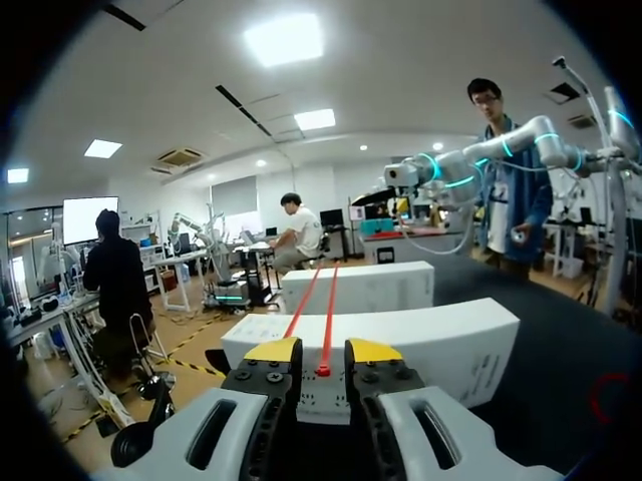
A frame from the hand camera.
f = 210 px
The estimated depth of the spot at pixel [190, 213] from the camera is 5.02 m.
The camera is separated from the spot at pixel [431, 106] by 2.49 m.
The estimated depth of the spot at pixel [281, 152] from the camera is 4.06 m.
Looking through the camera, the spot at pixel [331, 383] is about 0.16 m away.
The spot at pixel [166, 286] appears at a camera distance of 3.41 m.
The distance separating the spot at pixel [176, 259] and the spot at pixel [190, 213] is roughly 3.25 m.
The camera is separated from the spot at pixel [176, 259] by 2.46 m.
